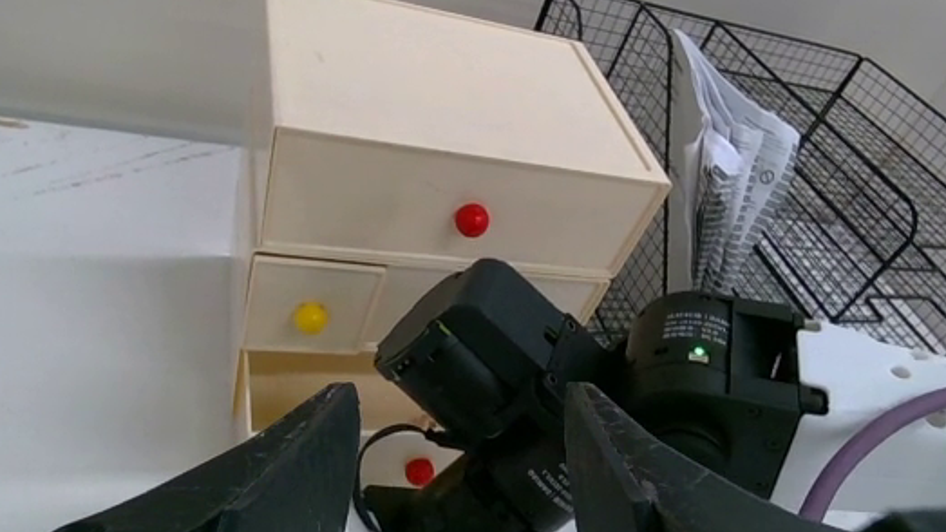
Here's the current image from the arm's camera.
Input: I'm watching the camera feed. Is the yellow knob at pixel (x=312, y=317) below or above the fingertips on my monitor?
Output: above
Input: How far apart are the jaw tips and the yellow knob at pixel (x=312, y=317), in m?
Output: 0.281
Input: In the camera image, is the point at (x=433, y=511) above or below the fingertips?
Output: below
